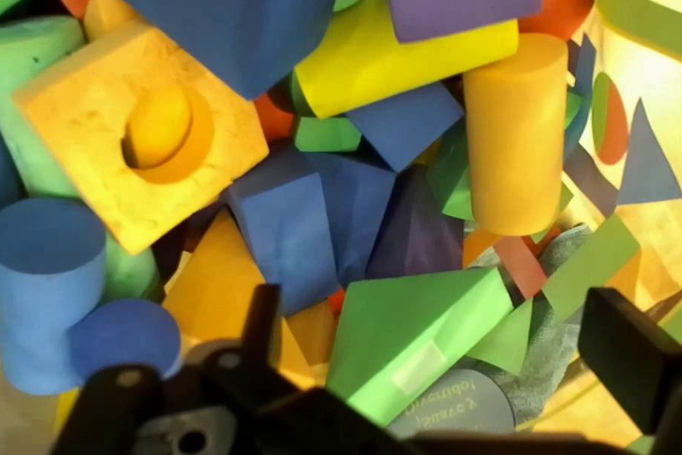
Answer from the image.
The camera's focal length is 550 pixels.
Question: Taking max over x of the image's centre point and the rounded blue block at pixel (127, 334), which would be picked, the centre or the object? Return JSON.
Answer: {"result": "the centre"}

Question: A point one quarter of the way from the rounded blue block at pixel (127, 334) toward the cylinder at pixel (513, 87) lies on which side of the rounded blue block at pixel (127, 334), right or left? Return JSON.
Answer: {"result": "right"}

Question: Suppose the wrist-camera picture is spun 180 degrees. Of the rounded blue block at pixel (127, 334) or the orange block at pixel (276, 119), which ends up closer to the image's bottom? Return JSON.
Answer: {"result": "the orange block"}

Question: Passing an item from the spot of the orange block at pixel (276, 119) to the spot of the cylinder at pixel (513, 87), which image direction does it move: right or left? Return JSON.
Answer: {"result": "right"}

